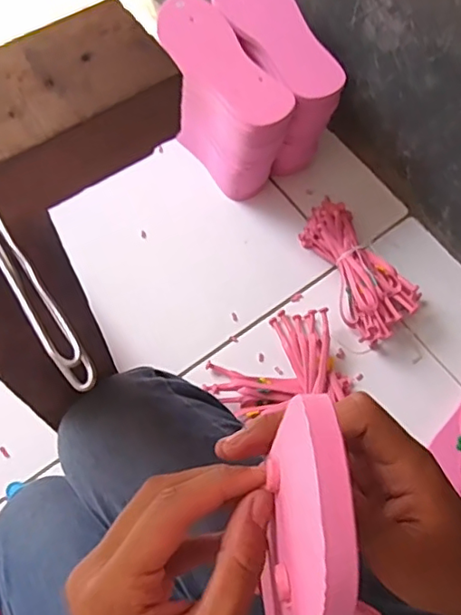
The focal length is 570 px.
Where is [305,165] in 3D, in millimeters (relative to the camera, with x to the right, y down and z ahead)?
(117, -221, 888)

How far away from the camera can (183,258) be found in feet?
2.755

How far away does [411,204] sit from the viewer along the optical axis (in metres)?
0.860

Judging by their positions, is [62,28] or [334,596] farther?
[62,28]

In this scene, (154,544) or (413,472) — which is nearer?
(154,544)

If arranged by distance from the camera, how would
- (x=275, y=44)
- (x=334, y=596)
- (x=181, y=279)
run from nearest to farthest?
(x=334, y=596), (x=275, y=44), (x=181, y=279)

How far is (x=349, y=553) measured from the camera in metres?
0.160

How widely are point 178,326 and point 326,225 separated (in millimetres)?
251

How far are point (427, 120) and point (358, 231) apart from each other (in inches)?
7.40

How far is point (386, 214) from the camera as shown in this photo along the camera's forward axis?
871mm

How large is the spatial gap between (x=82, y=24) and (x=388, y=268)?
608 millimetres

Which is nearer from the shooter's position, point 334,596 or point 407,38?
point 334,596

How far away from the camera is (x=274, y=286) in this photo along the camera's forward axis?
32.38 inches

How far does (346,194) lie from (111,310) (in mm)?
401

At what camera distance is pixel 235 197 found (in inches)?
34.36

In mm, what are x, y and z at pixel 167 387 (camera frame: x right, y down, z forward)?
(-48, 61, 430)

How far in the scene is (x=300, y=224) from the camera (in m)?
0.860

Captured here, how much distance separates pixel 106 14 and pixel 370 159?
69.6cm

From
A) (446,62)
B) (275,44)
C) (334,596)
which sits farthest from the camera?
(275,44)

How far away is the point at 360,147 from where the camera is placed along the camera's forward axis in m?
0.884

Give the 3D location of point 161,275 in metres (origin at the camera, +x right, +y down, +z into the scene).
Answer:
(-0.100, -0.046, 0.825)

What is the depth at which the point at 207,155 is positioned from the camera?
0.848m

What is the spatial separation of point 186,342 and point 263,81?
0.353 metres
